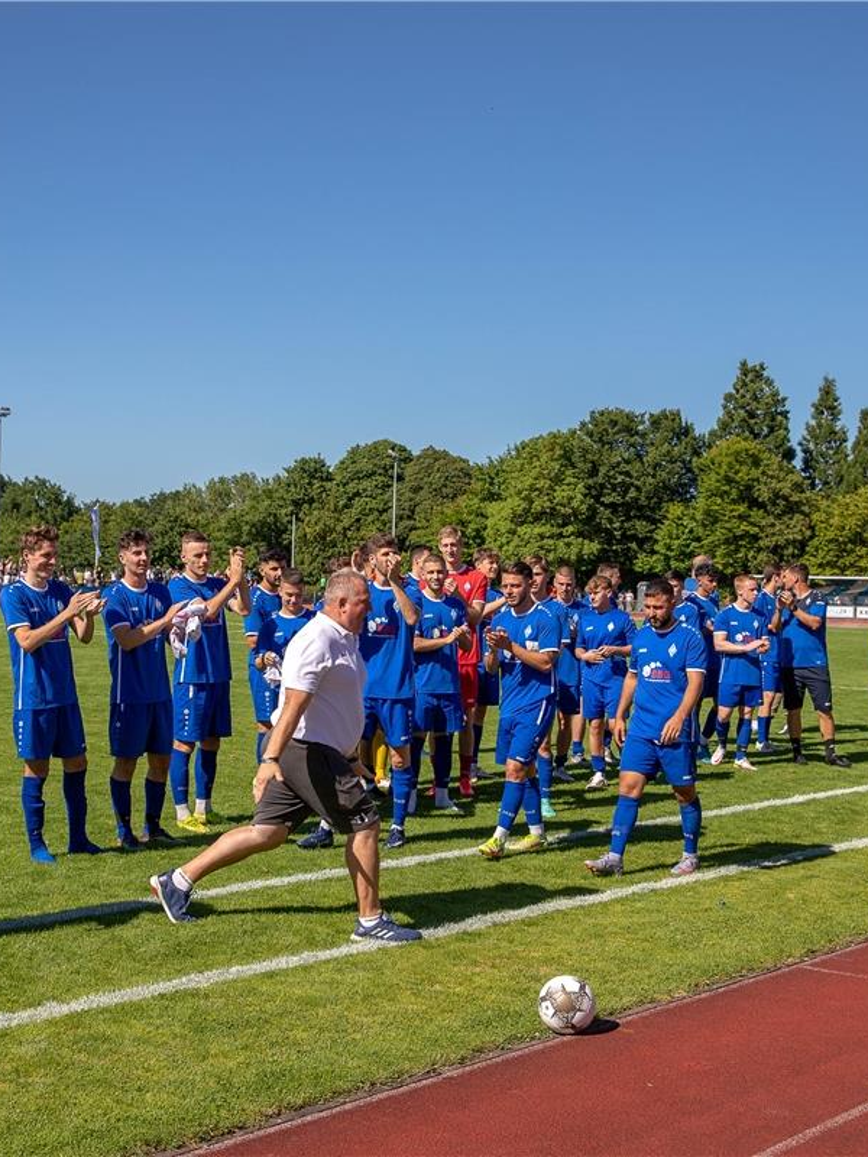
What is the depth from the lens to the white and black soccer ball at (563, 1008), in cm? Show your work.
Opposite edges: (566, 974), (566, 1035)
Real size across the line of sight: about 28.1 cm
Size in the image = 1035 - 974 = 61 px
Focal length: about 1250 px
Depth = focal length * real size / size in the image = 1250 * 28.1 / 61 = 575.8 cm
